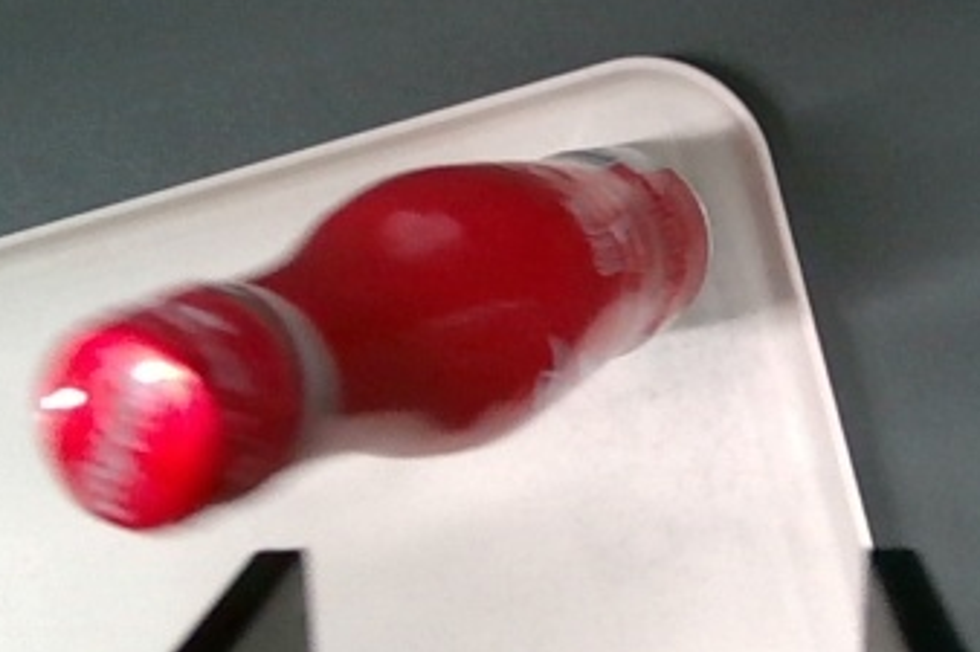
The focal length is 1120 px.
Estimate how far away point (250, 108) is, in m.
0.31
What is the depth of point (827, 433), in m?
0.30
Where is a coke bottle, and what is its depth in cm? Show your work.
Position in the image: (445, 302)
Endpoints: (322, 224), (430, 442)
Apparent span = √((430 - 322)² + (442 - 224)²) = 243 px
Actual span ≈ 3.6 cm
Depth = focal length · actual span / apparent span = 1120 · 3.6 / 243 = 16.6 cm
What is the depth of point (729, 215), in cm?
29.8
